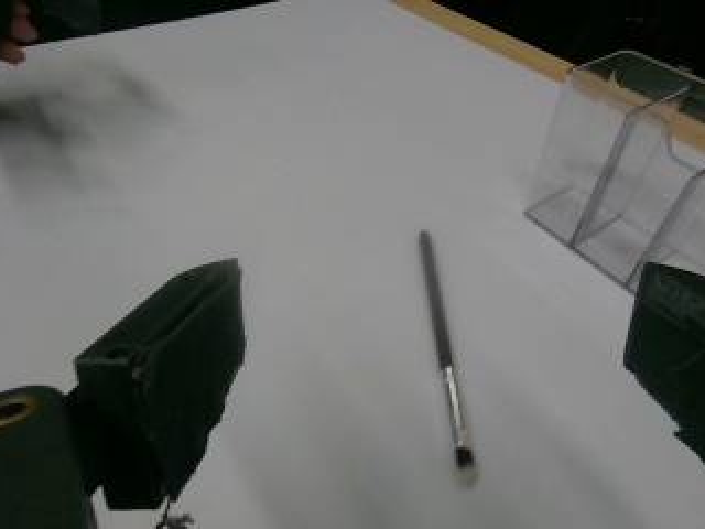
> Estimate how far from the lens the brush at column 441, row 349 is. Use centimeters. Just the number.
24.8
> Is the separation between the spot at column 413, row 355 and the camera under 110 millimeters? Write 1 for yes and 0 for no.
0
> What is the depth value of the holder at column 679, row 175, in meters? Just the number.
0.223
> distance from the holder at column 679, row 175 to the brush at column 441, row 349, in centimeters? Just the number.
14.6
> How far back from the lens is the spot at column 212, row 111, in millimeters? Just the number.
415
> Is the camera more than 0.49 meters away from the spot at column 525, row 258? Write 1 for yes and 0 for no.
0
